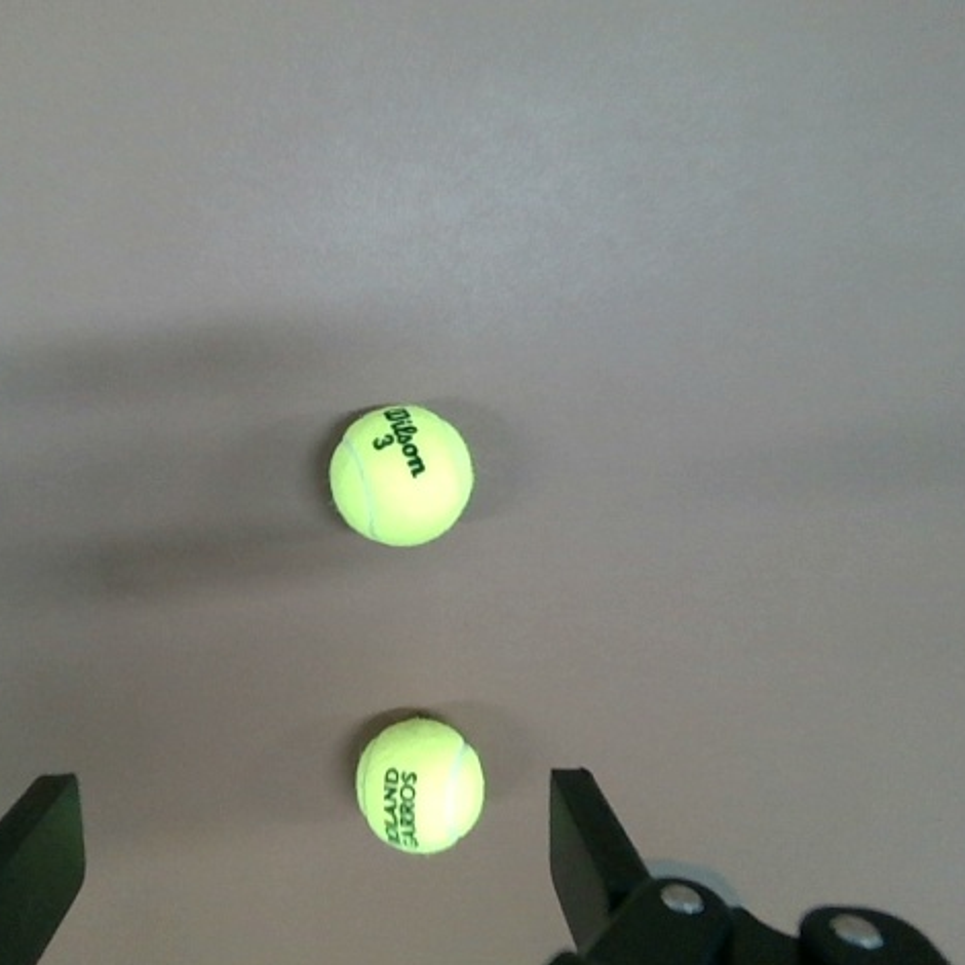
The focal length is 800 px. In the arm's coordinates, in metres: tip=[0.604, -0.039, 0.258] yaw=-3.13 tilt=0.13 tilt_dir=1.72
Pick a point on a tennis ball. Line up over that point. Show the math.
Tennis ball: at (401, 467)
Where the gripper would land: (331, 504)
Offset right in the picture ≈ 0.031 m
Offset up in the picture ≈ 0.023 m
Picture right, in the arm's axes = (cos(yaw), sin(yaw)) = (cos(-3.13), sin(-3.13)) = (-1.000, -0.012)
Picture up, in the arm's axes = (-sin(yaw), cos(yaw)) = (0.012, -1.000)
Move = offset right × picture right + offset up × picture up = 0.031 × (-1.000, -0.012) + 0.023 × (0.012, -1.000) = (-0.031, -0.023) m
New position = tip + move = (0.604, -0.039) + (-0.031, -0.023) = (0.573, -0.062) m
Distance to move = √((-0.031)² + (-0.023)²) = 0.039 m
Lined up before the move (within 0.02 m)? 0.039 ≥ 0.02, so no
